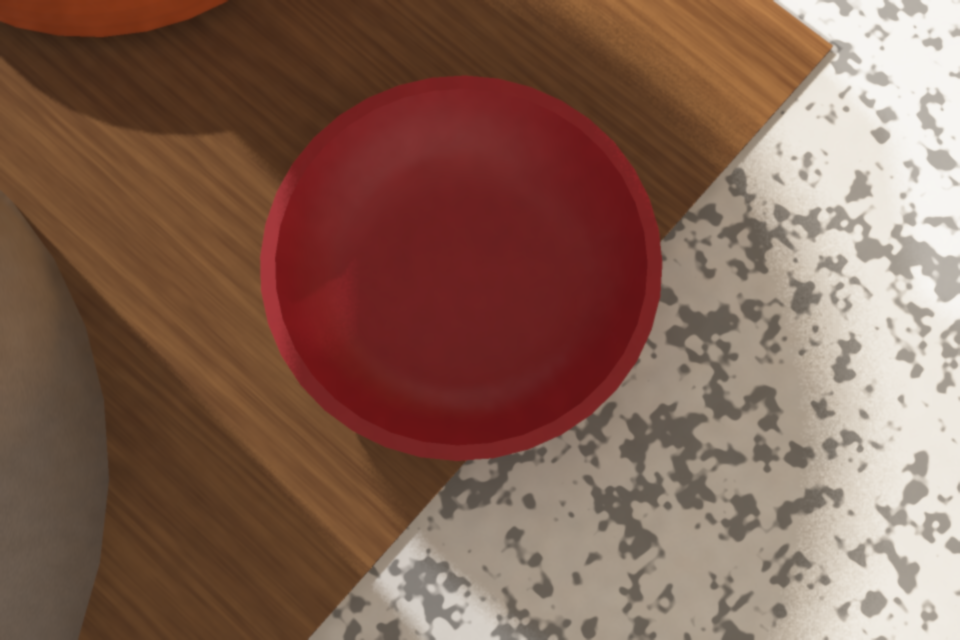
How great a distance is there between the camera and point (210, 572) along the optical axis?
242 mm

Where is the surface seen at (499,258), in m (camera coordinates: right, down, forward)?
(0.004, -0.013, 0.254)

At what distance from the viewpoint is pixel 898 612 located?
24.2cm

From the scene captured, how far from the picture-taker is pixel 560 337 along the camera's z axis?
24.9cm

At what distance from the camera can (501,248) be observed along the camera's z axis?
10.03 inches

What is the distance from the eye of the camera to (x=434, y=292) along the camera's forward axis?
0.252m

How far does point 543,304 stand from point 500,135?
0.037 m

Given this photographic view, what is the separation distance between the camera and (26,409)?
20.1 centimetres

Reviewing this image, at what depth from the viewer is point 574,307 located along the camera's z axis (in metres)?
0.251

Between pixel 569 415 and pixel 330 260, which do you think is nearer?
pixel 569 415

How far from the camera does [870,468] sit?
0.816 feet

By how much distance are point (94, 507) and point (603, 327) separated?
108mm

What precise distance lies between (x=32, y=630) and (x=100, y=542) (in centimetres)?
3.2

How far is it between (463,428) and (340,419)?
2.5cm

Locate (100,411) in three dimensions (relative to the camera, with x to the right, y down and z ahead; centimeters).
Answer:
(-7.9, 1.9, 24.7)

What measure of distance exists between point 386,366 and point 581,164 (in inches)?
2.31

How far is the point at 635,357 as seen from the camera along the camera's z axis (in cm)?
23.4

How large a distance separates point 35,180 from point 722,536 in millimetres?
167

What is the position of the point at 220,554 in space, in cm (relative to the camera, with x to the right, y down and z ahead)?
(-5.3, 4.8, 24.3)
